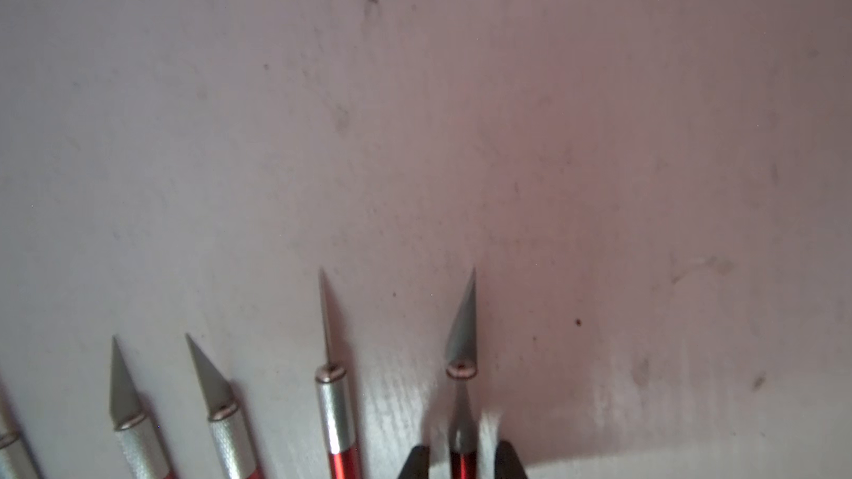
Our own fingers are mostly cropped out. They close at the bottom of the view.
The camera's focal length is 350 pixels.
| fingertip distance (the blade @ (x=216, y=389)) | 2.9 inches |
